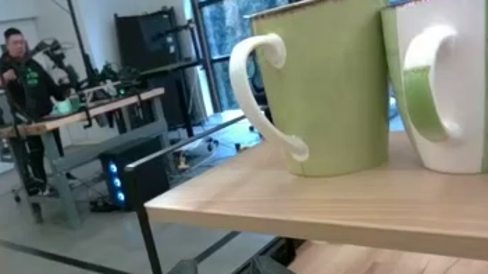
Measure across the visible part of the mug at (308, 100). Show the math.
Actual span ≈ 11.6 cm
Opposite edges: (308, 0), (308, 175)
Span in the image = 175 - 0 = 175 px
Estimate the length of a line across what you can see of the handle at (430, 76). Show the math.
Actual span ≈ 5.9 cm
Opposite edges: (428, 28), (433, 141)
Span in the image = √((433 - 428)² + (141 - 28)²) = 113 px
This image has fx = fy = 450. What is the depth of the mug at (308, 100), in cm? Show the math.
Depth = focal length × actual span / span in the image = 450 × 11.6 / 175 = 29.8 cm
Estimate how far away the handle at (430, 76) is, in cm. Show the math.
Depth = focal length × actual span / span in the image = 450 × 5.9 / 113 = 23.5 cm
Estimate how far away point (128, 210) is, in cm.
366.6
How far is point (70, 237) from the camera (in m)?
3.40
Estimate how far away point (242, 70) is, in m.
0.29
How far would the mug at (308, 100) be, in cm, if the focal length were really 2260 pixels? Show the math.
Depth = focal length × actual span / span in the image = 2260 × 11.6 / 175 = 149.8 cm
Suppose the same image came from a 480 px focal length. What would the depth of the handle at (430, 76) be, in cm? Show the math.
Depth = focal length × actual span / span in the image = 480 × 5.9 / 113 = 25.1 cm
